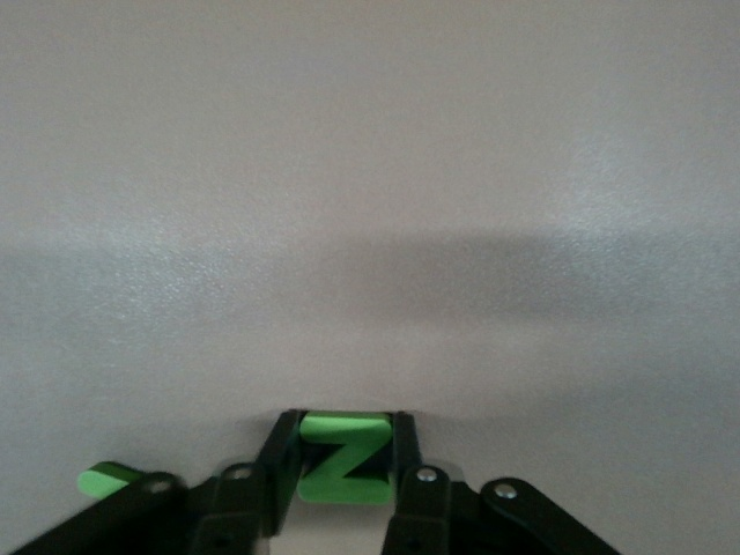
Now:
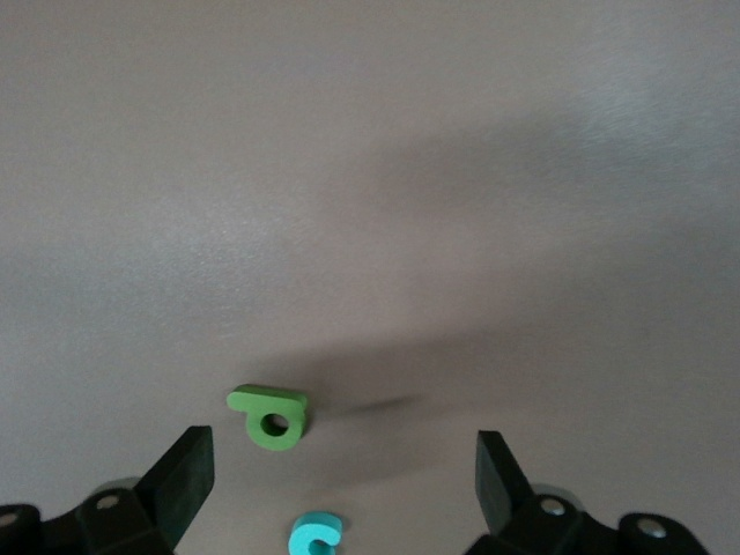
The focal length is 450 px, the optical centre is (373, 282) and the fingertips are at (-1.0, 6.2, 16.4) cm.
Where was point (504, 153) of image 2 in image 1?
[461, 262]
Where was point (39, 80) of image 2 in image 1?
out of view
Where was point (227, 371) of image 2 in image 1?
[94, 440]
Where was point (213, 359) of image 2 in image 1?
[80, 421]
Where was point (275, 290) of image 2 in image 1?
[174, 357]
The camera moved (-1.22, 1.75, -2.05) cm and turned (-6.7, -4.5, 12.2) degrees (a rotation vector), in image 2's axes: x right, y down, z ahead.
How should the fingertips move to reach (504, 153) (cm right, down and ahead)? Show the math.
Same point in image 1: (461, 262)
Lens distortion: small
Corrected for the turn = (461, 262) rotated by (6.7, 4.5, -12.2) degrees = (488, 186)
Disparity in y = 186 - 153 = 33 px
Pixels from centre = 186 - 282 = -96 px
Depth = (focal length * move down - pixels from centre * move ahead) / disparity = (450 * 1.75 - (-96) * (-2.05)) / 33 = (787.5 - 196.8) / 33 = 590.7 / 33 = 17.9 cm
Right of the camera = (x - centre x) * depth / focal length = (504 - 373) * 17.9 / 450 = 5.2 cm
Down from the camera = (y - centre y) * depth / focal length = (153 - 282) * 17.9 / 450 = -5.1 cm
From the fingertips = (right, down, depth) - fingertips = (5.2, -5.1, 17.9) - (-1.0, 6.2, 16.4) = (6.2, -11.3, 1.5) cm
Is that point where the fingertips would close? no
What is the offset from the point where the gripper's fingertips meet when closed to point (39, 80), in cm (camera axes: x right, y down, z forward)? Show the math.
Same point in image 1: out of view, so can't triangulate
Depth ~ 17.8 cm
Right of the camera ~ -13.4 cm
Down from the camera ~ -8.1 cm
From the fingertips = (right, down, depth) - fingertips = (-13.4, -8.1, 17.8) - (-1.0, 6.2, 16.4) = (-12.4, -14.3, 1.4) cm
Is that point where the fingertips would close? no
